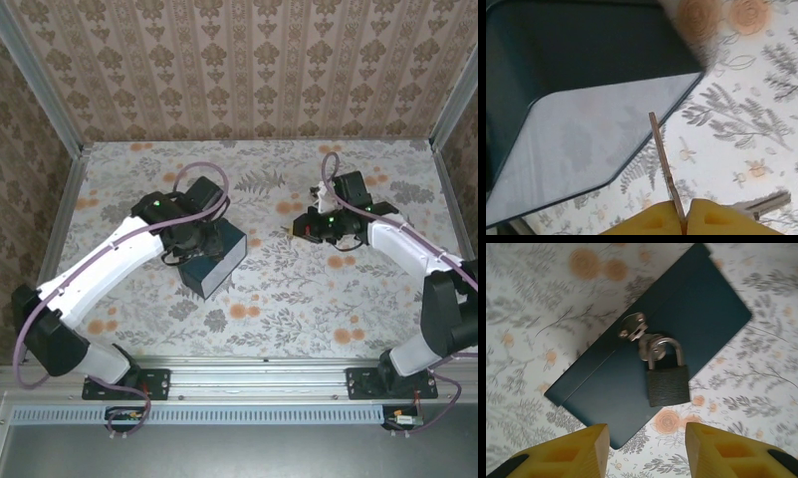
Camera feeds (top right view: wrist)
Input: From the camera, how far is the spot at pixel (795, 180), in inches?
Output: 8.5 in
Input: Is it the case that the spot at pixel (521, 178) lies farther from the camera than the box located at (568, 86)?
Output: yes
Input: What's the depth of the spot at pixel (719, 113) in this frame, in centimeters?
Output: 25.3 cm
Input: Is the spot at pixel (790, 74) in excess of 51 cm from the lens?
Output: no
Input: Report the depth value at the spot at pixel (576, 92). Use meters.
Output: 0.194 m
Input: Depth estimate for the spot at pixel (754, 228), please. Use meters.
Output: 0.077 m
